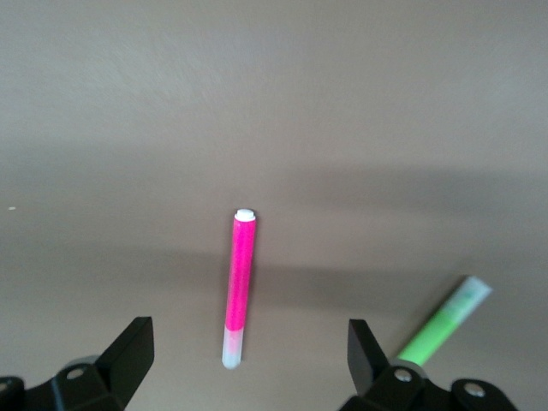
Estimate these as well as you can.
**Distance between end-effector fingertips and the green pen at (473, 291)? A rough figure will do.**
18 cm

